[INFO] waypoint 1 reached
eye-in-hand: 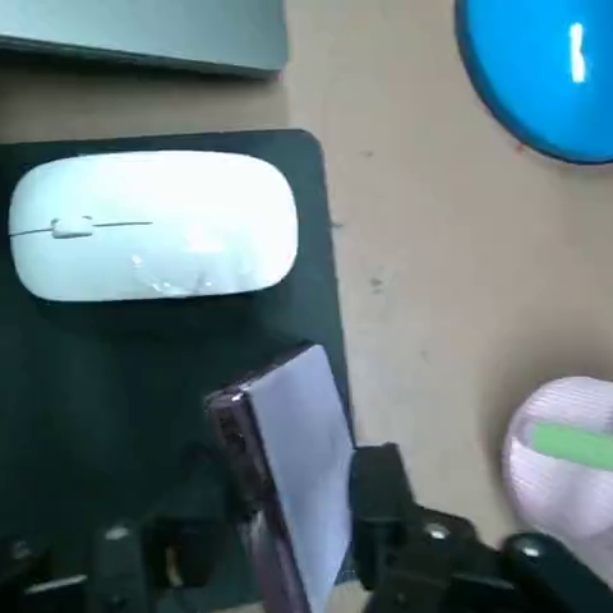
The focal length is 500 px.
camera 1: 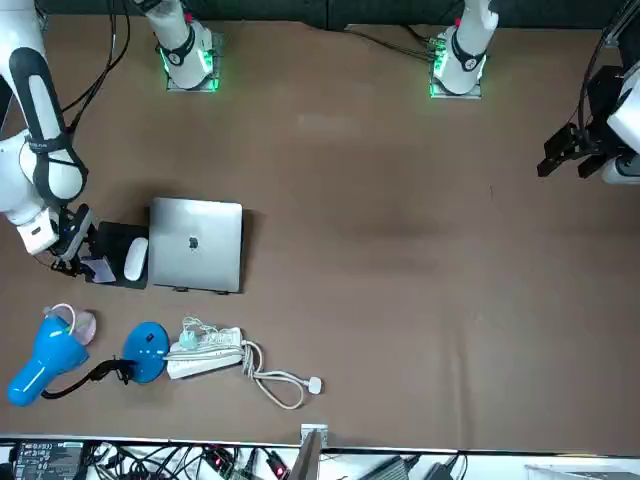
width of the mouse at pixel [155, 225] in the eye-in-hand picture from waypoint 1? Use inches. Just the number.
2.2

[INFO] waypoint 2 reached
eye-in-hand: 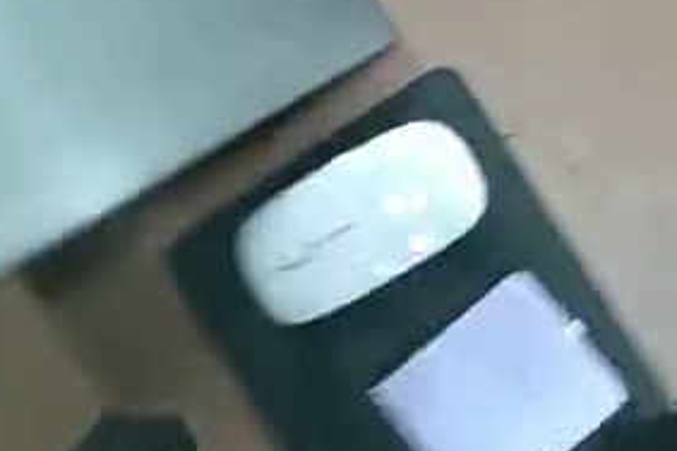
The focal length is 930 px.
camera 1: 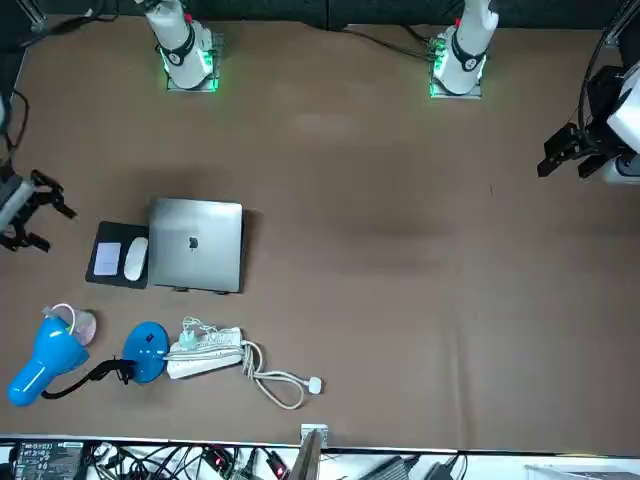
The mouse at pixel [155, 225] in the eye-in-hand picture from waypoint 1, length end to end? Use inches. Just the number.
4.4

